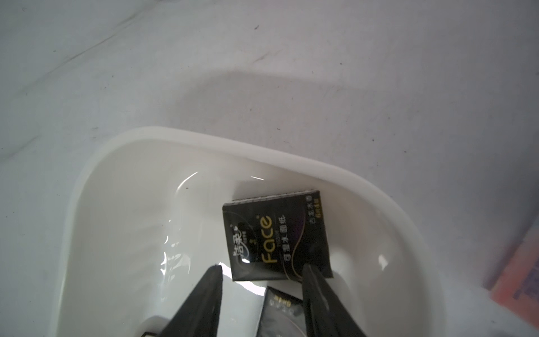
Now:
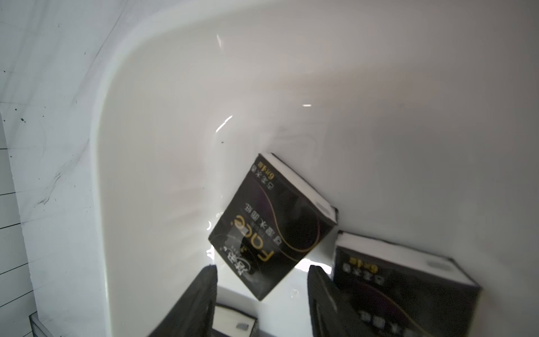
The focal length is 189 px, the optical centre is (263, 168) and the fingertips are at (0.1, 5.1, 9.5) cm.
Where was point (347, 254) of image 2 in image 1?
[273, 292]
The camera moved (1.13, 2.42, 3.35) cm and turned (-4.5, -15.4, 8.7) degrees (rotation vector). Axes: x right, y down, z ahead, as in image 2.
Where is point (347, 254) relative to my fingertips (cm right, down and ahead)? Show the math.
In image 1: (273, 292)
Lens distortion: small, but non-square pixels can throw off triangulation
Estimated depth ≈ 8.2 cm
Right of the camera ≈ 3.6 cm
Down from the camera ≈ 3.4 cm
From the fingertips = (right, down, depth) − fingertips = (3.6, 3.4, 8.2) − (0.1, 5.1, 9.5) = (3.5, -1.7, -1.3) cm
Between the fingers? no
